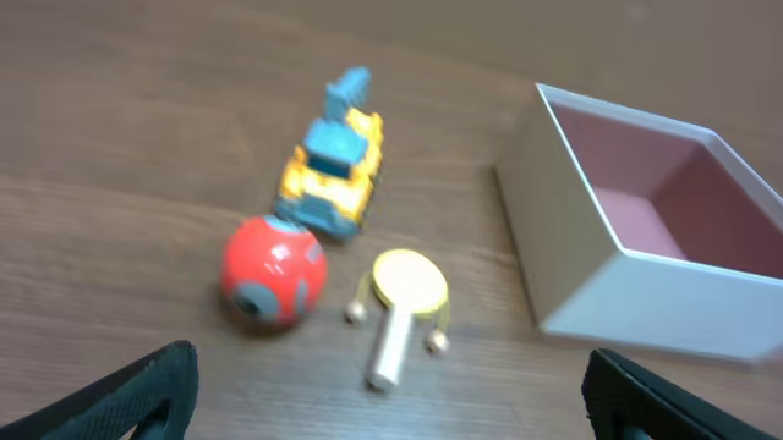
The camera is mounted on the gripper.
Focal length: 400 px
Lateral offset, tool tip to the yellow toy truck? 3.9cm to the left or so.
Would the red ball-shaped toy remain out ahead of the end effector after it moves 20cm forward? No.
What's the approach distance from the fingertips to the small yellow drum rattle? 15.3cm along the approach axis.
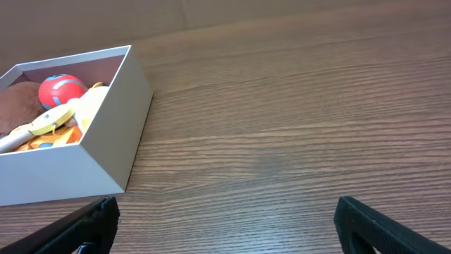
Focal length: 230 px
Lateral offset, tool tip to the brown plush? 26.3cm to the left or so.
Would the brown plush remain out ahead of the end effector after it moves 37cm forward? No.
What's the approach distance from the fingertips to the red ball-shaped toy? 22.4cm along the approach axis.
